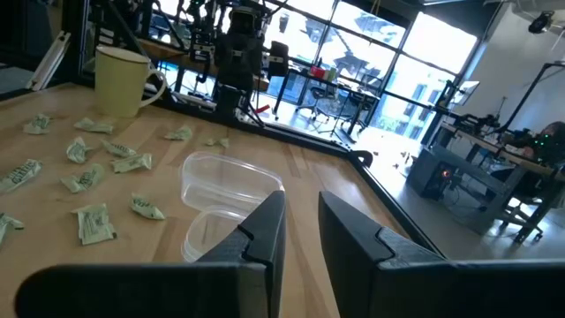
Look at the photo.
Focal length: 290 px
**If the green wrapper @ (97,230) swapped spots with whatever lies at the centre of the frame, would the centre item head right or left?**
left

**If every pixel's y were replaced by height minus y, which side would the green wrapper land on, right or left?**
left

